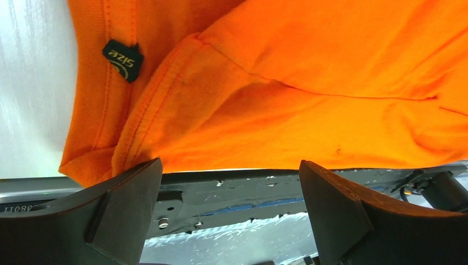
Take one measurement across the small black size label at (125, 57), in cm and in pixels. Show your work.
Actual size ≈ 1.3 cm
Edge pixels: (115, 66), (138, 46)
Size in pixels = √((138 − 115)² + (66 − 46)²) = 30 px
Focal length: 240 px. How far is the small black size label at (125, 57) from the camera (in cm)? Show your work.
Distance = focal length × actual size / size in pixels = 240 × 1.3 / 30 = 10.4 cm
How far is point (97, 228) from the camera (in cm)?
7.9
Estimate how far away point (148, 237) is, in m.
0.254
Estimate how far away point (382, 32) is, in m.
0.138
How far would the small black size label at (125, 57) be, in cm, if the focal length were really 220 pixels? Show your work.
Distance = focal length × actual size / size in pixels = 220 × 1.3 / 30 = 9.5 cm
